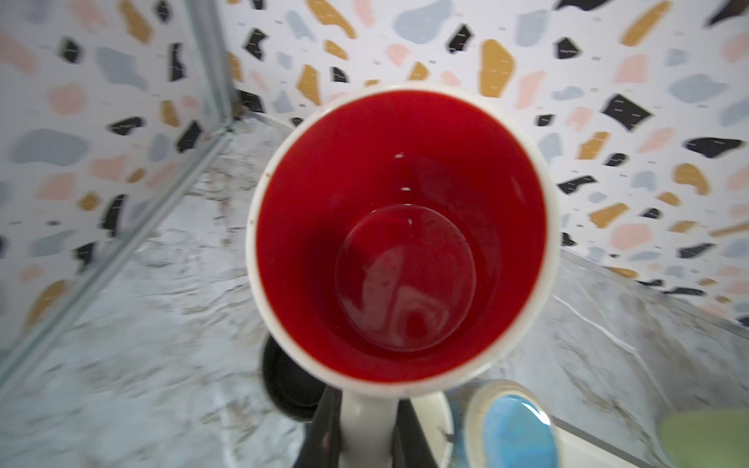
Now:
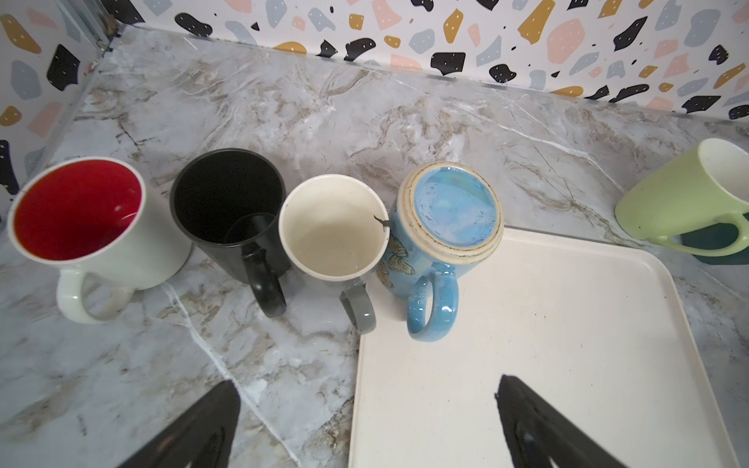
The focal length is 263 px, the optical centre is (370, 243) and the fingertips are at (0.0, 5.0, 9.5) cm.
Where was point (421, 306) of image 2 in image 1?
out of view
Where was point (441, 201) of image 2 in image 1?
[512, 451]
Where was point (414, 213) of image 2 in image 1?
[481, 449]
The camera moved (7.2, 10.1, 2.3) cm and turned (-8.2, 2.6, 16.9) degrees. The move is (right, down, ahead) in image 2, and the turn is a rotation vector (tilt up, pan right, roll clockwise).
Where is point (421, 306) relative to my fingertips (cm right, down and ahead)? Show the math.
Same point in image 1: out of view, so can't triangulate
Depth: about 24.8 cm
Right of the camera: about 4.8 cm
Down from the camera: about 5.5 cm
From the fingertips = (right, down, depth) - fingertips = (4.8, 5.5, 24.8) - (0.0, 5.0, 9.5) = (4.8, 0.5, 15.3) cm
Between the fingers? no
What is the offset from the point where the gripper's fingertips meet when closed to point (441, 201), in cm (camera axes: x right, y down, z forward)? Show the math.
Same point in image 1: (512, 451)
Lens distortion: small, but non-square pixels can throw off triangulation
Depth: about 19.2 cm
Right of the camera: about 5.2 cm
Down from the camera: about -2.9 cm
From the fingertips = (right, down, depth) - fingertips = (5.2, -2.9, 19.2) - (0.0, 5.0, 9.5) = (5.2, -7.9, 9.7) cm
Between the fingers? no
